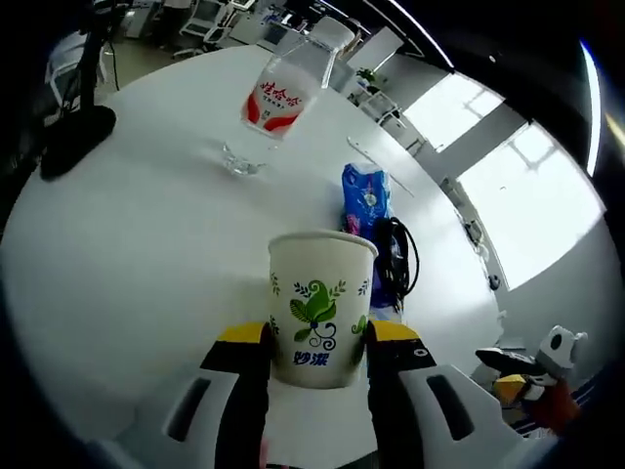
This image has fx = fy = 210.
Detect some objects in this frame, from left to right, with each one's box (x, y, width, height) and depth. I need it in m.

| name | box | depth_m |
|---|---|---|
| clear plastic bottle | [242, 17, 112, 122] | 0.127 |
| blue tissue pack | [342, 163, 51, 77] | 0.292 |
| green potted plant | [356, 68, 20, 20] | 2.728 |
| white office chair | [358, 91, 40, 32] | 2.770 |
| black coiled cable | [373, 217, 47, 95] | 0.234 |

